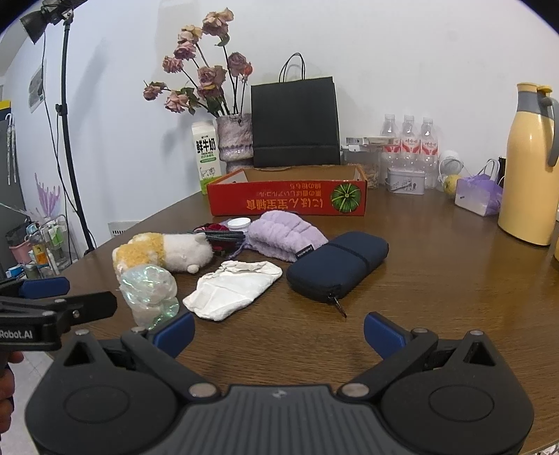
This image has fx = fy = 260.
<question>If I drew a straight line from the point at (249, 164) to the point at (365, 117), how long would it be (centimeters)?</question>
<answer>40.2</answer>
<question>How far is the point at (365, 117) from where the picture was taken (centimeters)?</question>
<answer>70.7</answer>
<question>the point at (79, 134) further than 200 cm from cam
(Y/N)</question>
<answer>N</answer>
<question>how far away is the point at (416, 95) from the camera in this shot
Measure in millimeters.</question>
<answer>620</answer>
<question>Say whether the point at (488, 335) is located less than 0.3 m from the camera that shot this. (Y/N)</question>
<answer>Y</answer>
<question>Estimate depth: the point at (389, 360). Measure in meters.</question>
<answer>0.068</answer>
